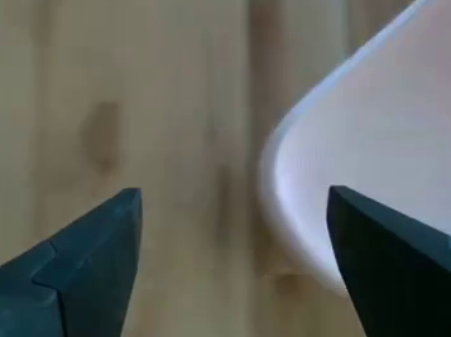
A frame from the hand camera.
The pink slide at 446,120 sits 11.1 centimetres from the gripper's fingertips.
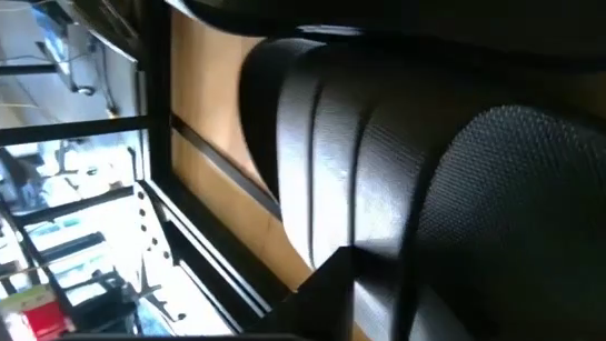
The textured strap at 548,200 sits 4.9 centimetres from the gripper's fingertips.
